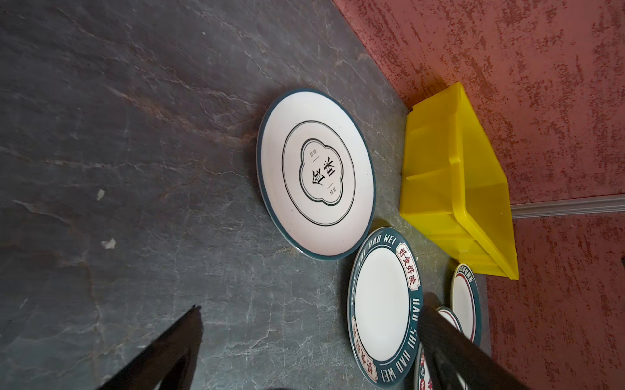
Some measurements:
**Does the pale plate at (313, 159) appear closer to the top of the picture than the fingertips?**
yes

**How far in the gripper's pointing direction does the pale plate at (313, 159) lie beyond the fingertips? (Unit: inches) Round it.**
7 inches

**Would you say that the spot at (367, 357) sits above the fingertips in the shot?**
no

